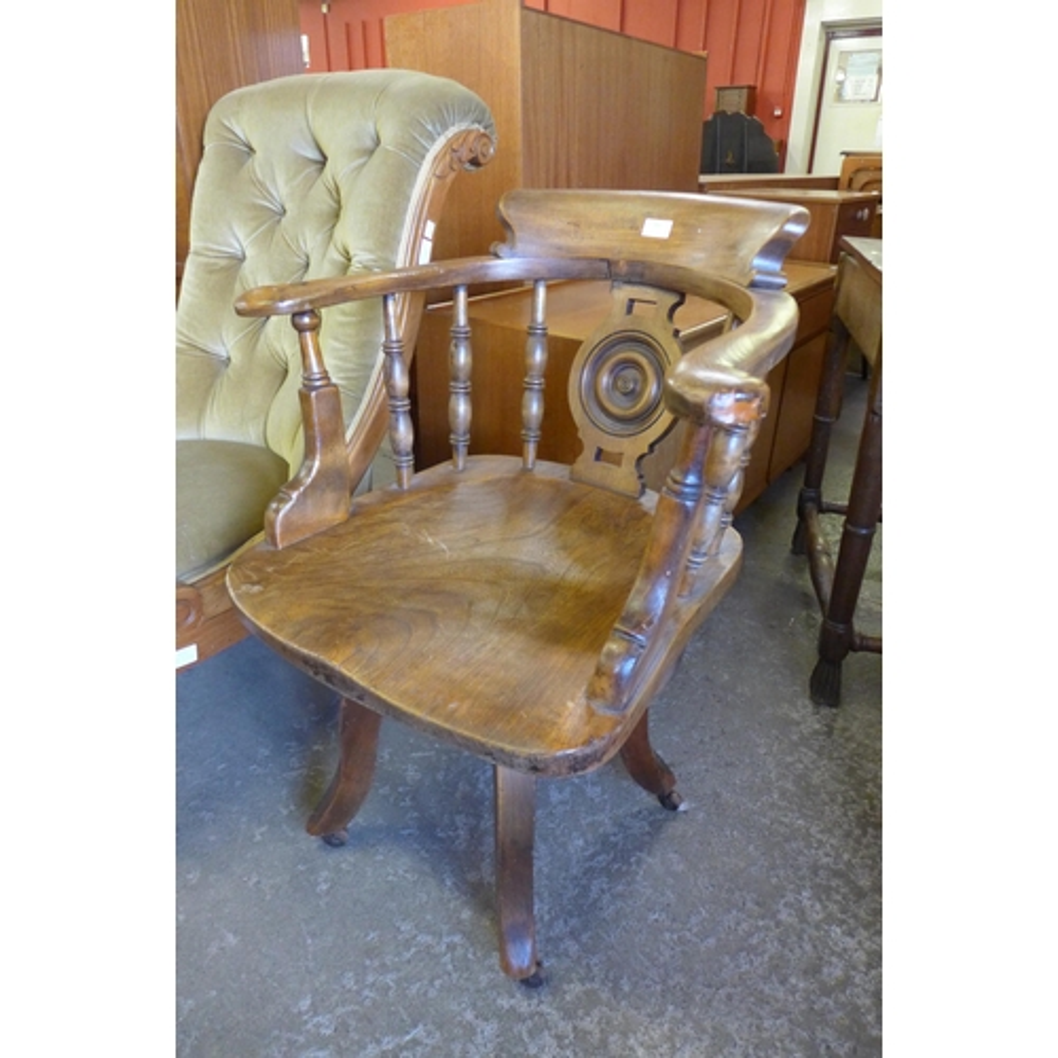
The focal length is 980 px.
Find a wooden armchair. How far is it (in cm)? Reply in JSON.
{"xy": [527, 534], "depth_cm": 113.5}
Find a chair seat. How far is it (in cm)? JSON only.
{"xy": [466, 606], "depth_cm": 100.8}
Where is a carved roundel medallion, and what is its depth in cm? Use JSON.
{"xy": [625, 386], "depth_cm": 119.8}
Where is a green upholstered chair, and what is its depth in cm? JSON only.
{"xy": [290, 231], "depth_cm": 140.2}
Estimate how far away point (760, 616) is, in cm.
182.8
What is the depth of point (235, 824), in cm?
132.1
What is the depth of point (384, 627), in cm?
97.4
